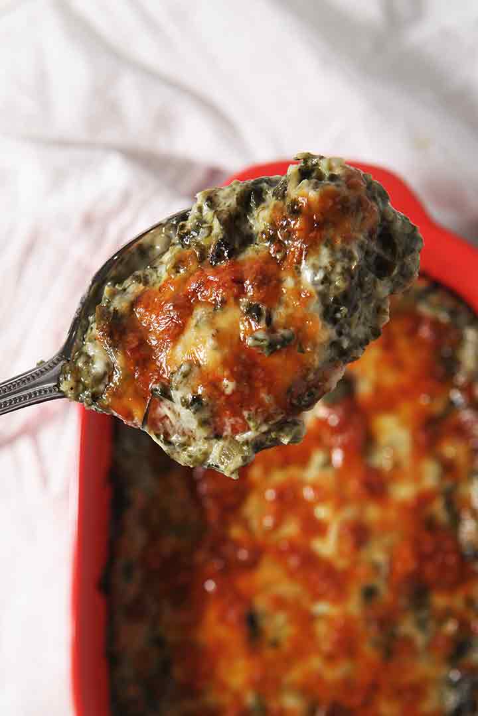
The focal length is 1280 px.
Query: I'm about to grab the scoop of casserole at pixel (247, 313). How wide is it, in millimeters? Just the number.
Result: 58
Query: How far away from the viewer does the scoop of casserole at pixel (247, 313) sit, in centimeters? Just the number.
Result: 32.8
